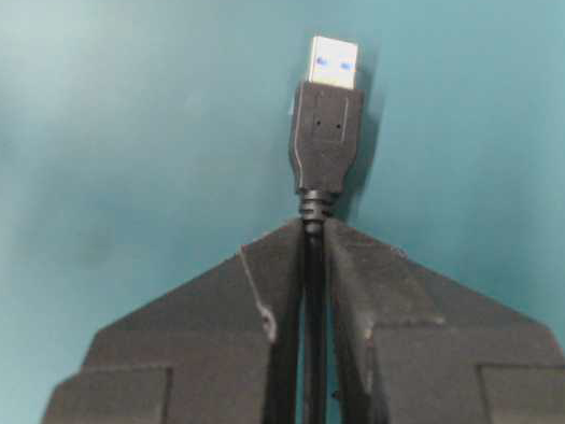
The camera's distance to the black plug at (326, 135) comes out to 0.163 metres.
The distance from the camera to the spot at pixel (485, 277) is 0.159 metres.
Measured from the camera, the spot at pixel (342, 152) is 0.163 metres away.
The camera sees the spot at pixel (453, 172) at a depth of 0.164 metres.
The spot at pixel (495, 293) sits 0.158 metres from the camera.
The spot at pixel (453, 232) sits 0.161 metres from the camera.
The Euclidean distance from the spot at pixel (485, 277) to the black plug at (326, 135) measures 0.049 metres.
